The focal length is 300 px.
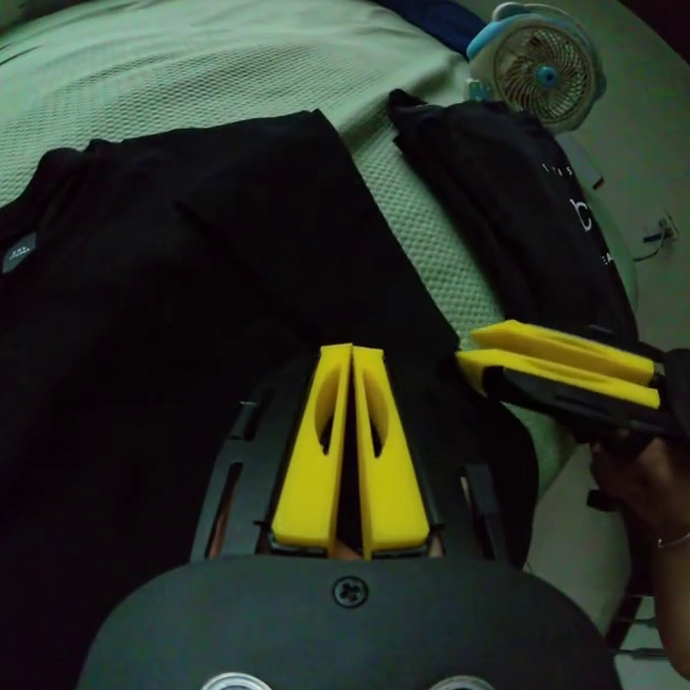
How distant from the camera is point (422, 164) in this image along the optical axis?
359 millimetres

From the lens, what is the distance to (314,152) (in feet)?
0.96

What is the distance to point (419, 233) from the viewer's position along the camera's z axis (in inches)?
13.86

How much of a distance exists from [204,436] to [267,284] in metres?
0.13

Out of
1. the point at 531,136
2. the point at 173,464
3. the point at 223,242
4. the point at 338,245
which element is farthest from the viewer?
the point at 531,136

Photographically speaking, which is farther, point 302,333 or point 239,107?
point 239,107

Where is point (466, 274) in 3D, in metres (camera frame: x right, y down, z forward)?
(0.154, -0.092, 0.360)

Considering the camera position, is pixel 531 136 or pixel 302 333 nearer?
pixel 302 333

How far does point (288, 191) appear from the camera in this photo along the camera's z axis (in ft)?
0.89

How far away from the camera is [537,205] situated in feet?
1.15

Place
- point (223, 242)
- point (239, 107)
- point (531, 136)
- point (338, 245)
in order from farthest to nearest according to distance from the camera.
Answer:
point (531, 136), point (239, 107), point (338, 245), point (223, 242)

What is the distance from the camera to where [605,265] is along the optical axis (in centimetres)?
42.1

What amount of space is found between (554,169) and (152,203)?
25.30 inches

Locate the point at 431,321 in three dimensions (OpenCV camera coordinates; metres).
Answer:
(0.085, -0.024, 0.290)

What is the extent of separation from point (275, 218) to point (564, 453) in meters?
0.48

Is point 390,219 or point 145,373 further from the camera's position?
point 390,219

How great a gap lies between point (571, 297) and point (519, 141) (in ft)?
0.96

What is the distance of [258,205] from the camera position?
0.834 feet

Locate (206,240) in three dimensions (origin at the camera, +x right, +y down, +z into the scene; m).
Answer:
(-0.114, -0.087, 0.226)

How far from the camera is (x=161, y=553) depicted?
15.5 cm

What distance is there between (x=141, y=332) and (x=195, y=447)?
0.09 metres

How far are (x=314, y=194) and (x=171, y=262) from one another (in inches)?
6.05

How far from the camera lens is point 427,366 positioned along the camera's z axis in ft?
0.90
